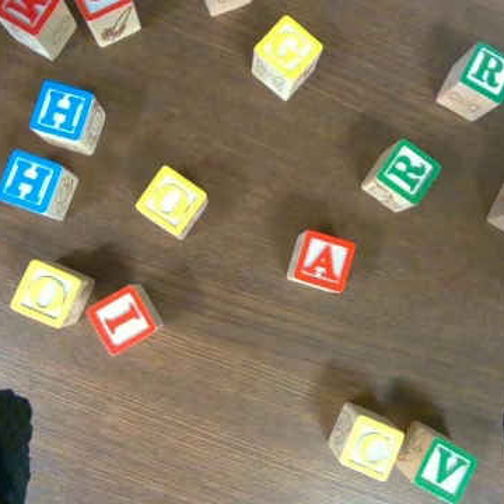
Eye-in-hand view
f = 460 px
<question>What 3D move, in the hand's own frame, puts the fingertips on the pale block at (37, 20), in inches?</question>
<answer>Left: 5.0 inches, up: 3.1 inches and forward: 8.8 inches</answer>
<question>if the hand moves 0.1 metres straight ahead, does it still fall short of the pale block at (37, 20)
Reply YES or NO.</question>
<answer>YES</answer>
